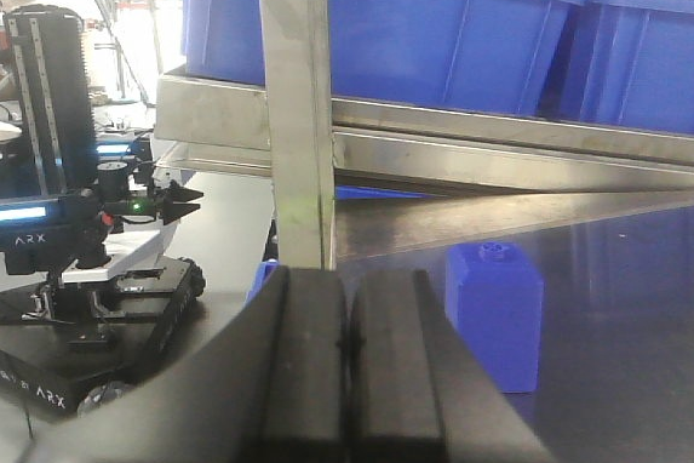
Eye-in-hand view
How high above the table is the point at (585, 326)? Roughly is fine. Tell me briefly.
Its height is 0cm.
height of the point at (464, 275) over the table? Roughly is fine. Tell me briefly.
It's 7cm up.
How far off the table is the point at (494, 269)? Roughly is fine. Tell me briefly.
It's 7cm up.
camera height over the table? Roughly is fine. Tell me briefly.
The camera is at 22cm.
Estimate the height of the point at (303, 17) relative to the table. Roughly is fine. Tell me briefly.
Its height is 18cm.
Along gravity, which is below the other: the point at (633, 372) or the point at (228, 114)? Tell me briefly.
It's the point at (633, 372).
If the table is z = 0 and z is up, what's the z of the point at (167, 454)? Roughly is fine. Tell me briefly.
It's 17cm up.
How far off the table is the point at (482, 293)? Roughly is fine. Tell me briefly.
It's 6cm up.
